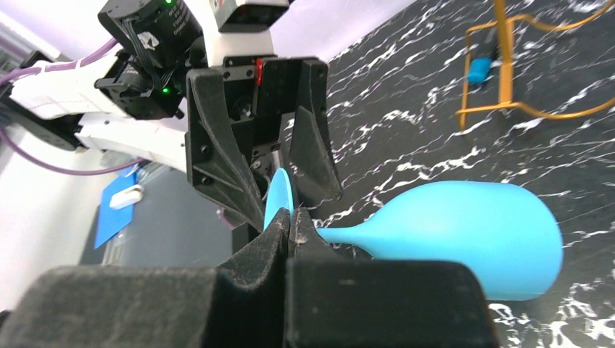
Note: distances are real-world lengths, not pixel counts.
spatial distance the point at [495, 98] to the point at [215, 244]: 0.532 metres
est. distance the point at [469, 119] to the point at [46, 218]: 2.397 metres
the point at [503, 312] to the point at [1, 211] dist: 2.426 metres
lens-to-point at [503, 312] distance: 0.315 metres
the point at [469, 119] vs the point at [215, 244] nearer: The point at [469, 119]
